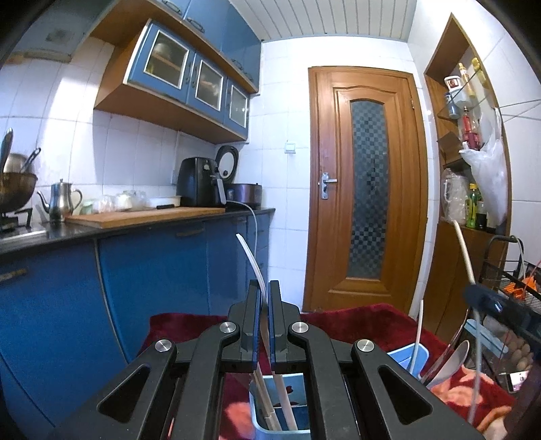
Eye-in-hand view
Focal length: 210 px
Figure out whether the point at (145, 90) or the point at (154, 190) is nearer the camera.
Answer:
point at (145, 90)
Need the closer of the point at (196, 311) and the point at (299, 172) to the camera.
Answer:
point at (196, 311)
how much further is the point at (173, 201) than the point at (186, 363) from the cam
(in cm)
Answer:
87.8
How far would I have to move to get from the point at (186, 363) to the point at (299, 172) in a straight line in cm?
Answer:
147.0
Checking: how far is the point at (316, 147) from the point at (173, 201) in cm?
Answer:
99.8
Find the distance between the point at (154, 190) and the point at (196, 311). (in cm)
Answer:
75.2
